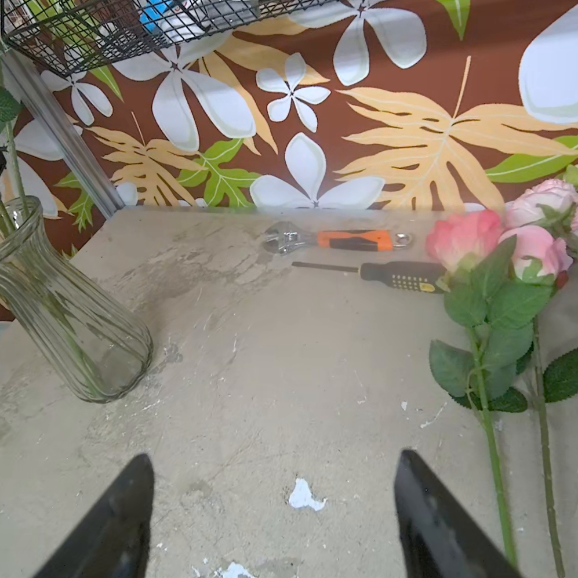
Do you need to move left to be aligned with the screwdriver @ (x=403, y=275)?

Nope

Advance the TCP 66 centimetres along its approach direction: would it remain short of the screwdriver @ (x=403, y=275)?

Nope

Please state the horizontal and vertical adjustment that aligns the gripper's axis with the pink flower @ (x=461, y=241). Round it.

Right by 18 centimetres, down by 7 centimetres

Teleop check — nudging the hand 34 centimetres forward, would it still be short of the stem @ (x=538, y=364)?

Nope

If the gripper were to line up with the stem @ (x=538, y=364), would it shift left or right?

Right

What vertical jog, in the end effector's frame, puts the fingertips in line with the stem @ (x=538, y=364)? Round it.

Down by 13 centimetres

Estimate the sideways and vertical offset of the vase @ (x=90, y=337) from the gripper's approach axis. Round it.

Left by 19 centimetres, down by 17 centimetres

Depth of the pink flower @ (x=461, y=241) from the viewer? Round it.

37 centimetres

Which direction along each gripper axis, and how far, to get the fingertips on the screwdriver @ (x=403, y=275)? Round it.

Right by 14 centimetres, down by 12 centimetres, forward by 29 centimetres

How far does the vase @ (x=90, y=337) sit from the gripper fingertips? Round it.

37 centimetres

